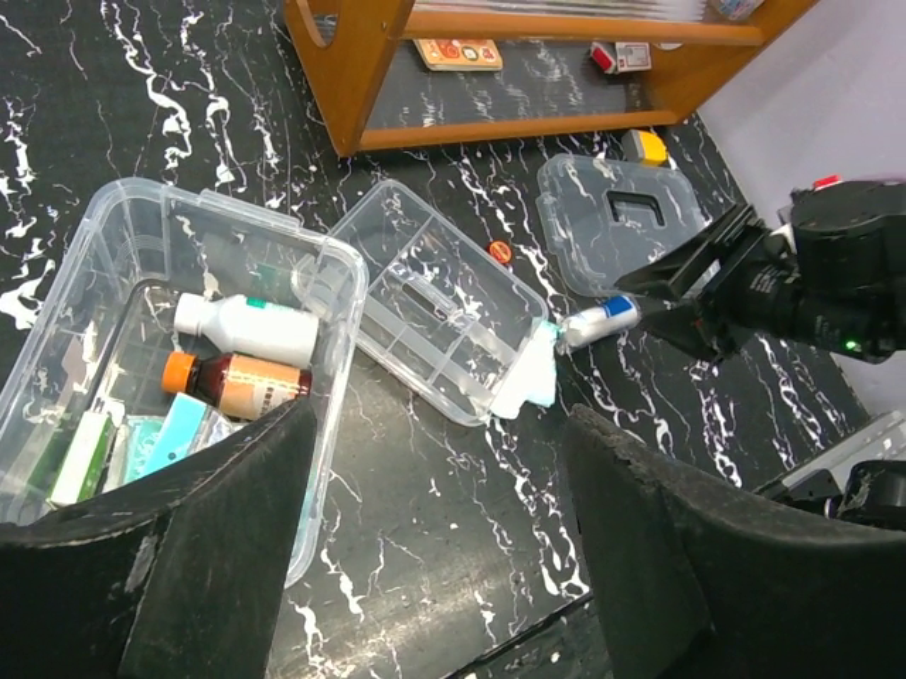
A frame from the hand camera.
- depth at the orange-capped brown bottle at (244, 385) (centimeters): 38.3
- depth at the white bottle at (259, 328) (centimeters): 40.3
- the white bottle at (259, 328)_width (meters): 0.038
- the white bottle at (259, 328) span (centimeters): 10.1
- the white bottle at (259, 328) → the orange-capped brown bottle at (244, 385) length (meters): 0.045
